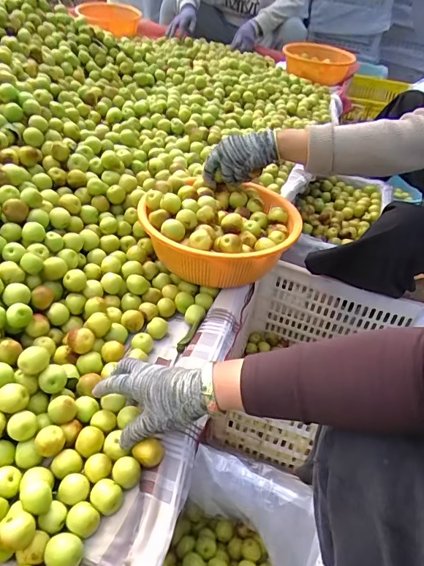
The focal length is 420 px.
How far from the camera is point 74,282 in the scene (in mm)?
629

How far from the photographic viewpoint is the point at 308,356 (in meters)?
0.40

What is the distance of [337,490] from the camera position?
17.20 inches

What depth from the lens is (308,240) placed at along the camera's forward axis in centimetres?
107.5

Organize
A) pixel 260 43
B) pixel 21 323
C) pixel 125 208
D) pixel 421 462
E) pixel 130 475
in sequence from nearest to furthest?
1. pixel 421 462
2. pixel 130 475
3. pixel 21 323
4. pixel 125 208
5. pixel 260 43

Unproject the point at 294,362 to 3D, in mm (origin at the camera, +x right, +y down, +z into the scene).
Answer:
(78, 76, 405)

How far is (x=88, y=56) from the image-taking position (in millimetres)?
1236

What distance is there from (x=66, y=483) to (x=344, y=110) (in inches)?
54.29

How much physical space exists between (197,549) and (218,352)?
1.054ft

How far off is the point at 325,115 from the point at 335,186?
0.26 m

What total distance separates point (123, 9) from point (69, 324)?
1929mm

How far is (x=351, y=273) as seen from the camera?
0.86 m

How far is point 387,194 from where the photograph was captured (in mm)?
1320

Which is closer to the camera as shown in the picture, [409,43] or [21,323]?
[21,323]

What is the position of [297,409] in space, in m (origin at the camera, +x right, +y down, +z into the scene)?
(0.082, 0.122, 0.411)

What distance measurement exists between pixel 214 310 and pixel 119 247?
21.1 cm

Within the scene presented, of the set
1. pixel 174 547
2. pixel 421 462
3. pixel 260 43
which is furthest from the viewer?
pixel 260 43

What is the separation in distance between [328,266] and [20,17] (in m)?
1.02

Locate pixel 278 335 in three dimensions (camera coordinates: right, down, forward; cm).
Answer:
(16.8, 13.2, 107.5)

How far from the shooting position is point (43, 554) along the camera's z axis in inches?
16.40

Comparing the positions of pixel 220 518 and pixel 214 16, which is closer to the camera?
pixel 220 518

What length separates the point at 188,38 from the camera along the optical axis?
5.898ft

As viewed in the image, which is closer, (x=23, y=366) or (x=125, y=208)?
(x=23, y=366)
